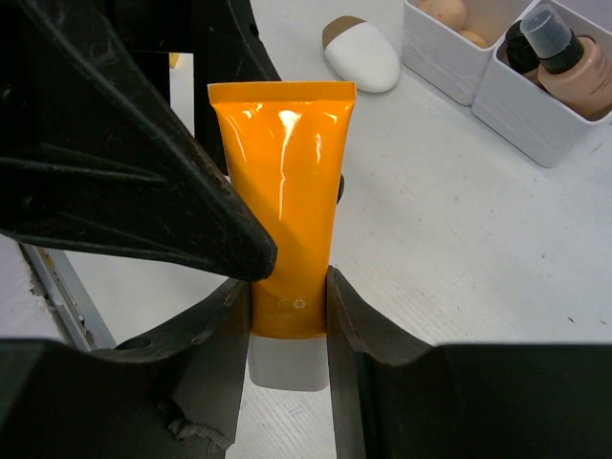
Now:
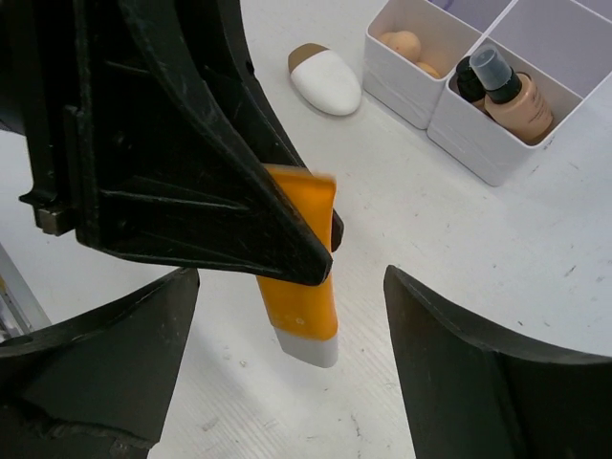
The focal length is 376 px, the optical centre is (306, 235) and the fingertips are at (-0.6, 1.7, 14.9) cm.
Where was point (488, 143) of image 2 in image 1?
[540, 120]
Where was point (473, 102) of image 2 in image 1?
[525, 73]
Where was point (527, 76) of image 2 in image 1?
[591, 40]
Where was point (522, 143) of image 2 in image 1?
[581, 119]
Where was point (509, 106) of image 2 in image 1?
[567, 76]
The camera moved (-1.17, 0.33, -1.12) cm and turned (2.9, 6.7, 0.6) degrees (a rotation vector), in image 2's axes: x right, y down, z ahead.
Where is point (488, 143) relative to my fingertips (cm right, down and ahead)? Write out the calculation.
Match in image 1: (540, 120)
Lens distortion: small
With the camera's turn undone = (540, 120) rotated by (-2.9, -6.7, -0.6) degrees = (479, 145)
Parallax in x = 479 - 488 = -9 px, too small to triangulate
Estimated depth ≈ 32.4 cm
Right of the camera = (x - centre x) * depth / focal length = (488 - 306) * 32.4 / 376 = 15.7 cm
Down from the camera = (y - centre y) * depth / focal length = (143 - 235) * 32.4 / 376 = -7.9 cm
From the fingertips = (right, down, depth) - fingertips = (15.7, -7.9, 32.4) - (-0.6, 1.7, 14.9) = (16.3, -9.6, 17.5) cm
If I closed now, would that point be between the fingertips? no
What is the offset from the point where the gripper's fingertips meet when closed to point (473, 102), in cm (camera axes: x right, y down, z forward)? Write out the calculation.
Match in image 1: (525, 73)
Lens distortion: small
With the camera's turn undone = (525, 73) rotated by (-2.9, -6.7, -0.6) degrees = (465, 102)
Parallax in x = 465 - 473 = -8 px, too small to triangulate
Estimated depth ≈ 31.7 cm
Right of the camera ≈ 14.3 cm
Down from the camera ≈ -11.3 cm
From the fingertips = (right, down, depth) - fingertips = (14.3, -11.3, 31.7) - (-0.6, 1.7, 14.9) = (14.9, -13.0, 16.8) cm
If I closed now, would that point be between the fingertips? no
